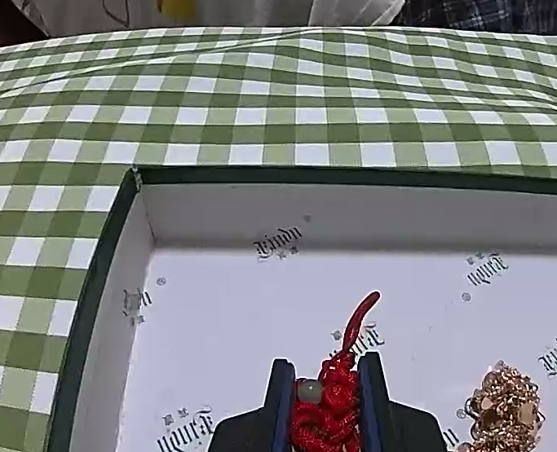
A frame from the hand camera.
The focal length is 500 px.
pixel (340, 131) depth estimate: 22.9cm
pixel (171, 449) depth estimate: 13.4cm
pixel (249, 84) depth estimate: 26.3cm
